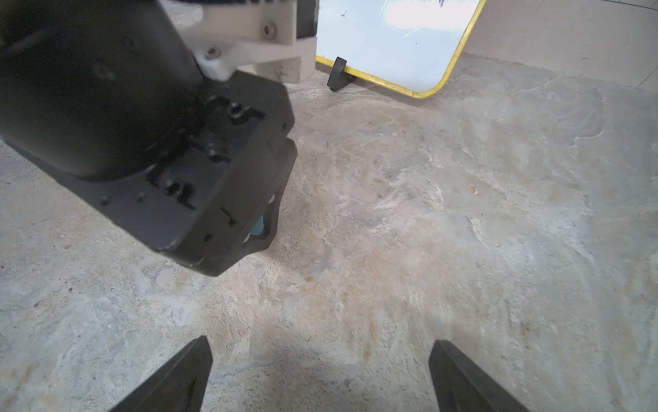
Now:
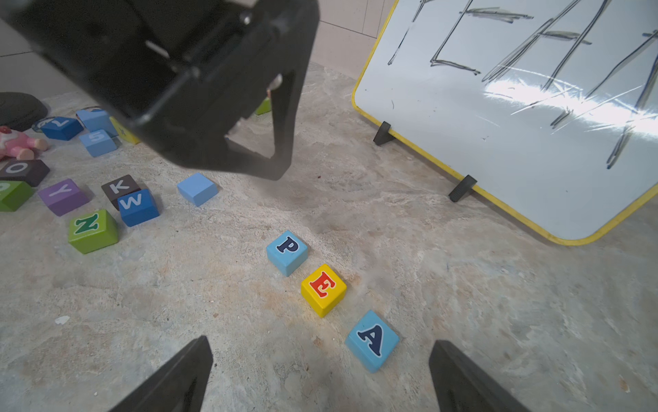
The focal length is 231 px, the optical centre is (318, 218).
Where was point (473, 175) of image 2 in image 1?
[341, 56]
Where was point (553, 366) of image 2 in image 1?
[418, 192]
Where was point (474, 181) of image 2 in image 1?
[344, 62]
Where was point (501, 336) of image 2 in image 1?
[375, 183]
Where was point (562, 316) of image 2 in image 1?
[428, 155]
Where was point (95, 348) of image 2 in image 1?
out of view
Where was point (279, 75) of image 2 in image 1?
moved
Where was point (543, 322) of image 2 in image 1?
[411, 163]
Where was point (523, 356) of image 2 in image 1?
[393, 192]
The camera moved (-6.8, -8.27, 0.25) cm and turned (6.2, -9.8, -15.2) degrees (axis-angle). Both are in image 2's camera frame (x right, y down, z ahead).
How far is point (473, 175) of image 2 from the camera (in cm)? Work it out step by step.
In image 1: (341, 56)
Lens distortion: small, but non-square pixels can throw off triangulation
Estimated depth ≈ 28.8 cm
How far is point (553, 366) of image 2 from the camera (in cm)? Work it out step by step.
In image 1: (418, 192)
Lens distortion: small, but non-square pixels can throw off triangulation
Estimated depth ≈ 18.7 cm
